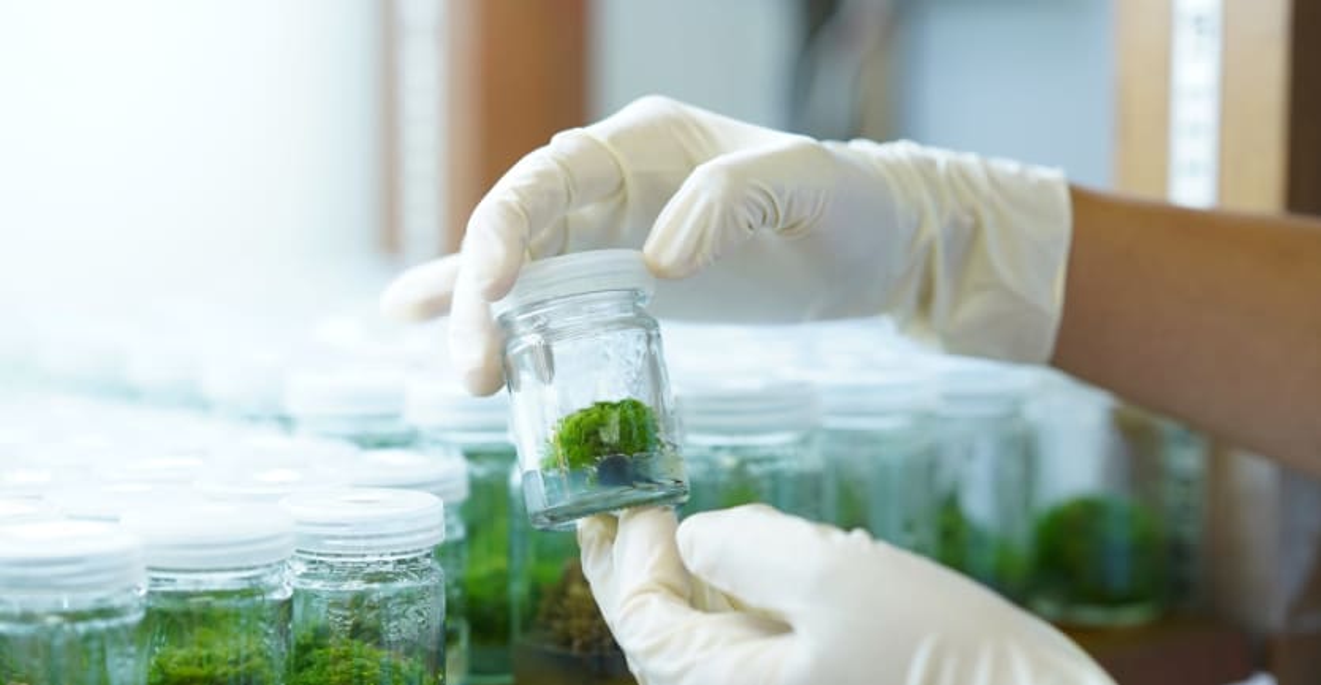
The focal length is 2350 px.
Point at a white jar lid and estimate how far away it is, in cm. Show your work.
Location: (212, 535)
Edges: (124, 526), (293, 537)
Apparent size = √((293 - 124)² + (537 - 526)²) = 169 px
Real size ≈ 4.8 cm
Depth = focal length × real size / apparent size = 2350 × 4.8 / 169 = 66.7 cm
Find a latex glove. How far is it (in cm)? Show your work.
Location: (768, 234)
Edges: (407, 272), (1067, 239)
Apparent size = √((1067 - 407)² + (272 - 239)²) = 661 px
Real size ≈ 23.4 cm
Depth = focal length × real size / apparent size = 2350 × 23.4 / 661 = 83.2 cm
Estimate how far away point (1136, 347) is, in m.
0.937
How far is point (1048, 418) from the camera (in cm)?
107.5
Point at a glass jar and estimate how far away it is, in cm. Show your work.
Location: (589, 389)
Edges: (573, 257), (605, 510)
Apparent size = √((605 - 573)² + (510 - 257)²) = 255 px
Real size ≈ 7.8 cm
Depth = focal length × real size / apparent size = 2350 × 7.8 / 255 = 71.9 cm
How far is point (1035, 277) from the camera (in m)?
0.908
